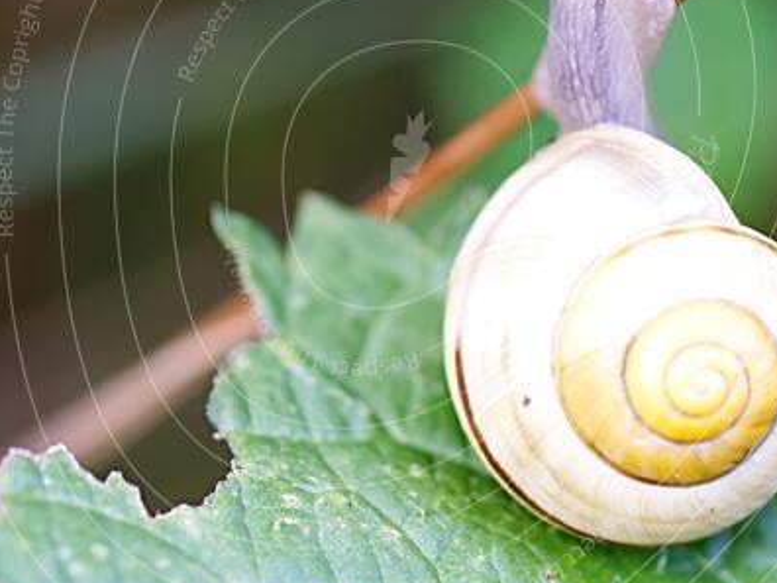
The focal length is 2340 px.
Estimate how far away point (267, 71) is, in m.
0.166
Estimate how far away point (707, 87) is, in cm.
15.1
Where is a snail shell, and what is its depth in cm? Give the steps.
Location: (632, 344)
Edge pixels: (526, 167), (738, 517)
Size in the image = sqrt((738 - 526)^2 + (517 - 167)^2) = 409 px
Physical size ≈ 2.0 cm
Distance from the camera = focal length * physical size / size in the image = 2340 * 2.0 / 409 = 11.4 cm
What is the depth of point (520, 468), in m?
0.115
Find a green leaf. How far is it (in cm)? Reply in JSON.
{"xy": [414, 572], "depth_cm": 11.5}
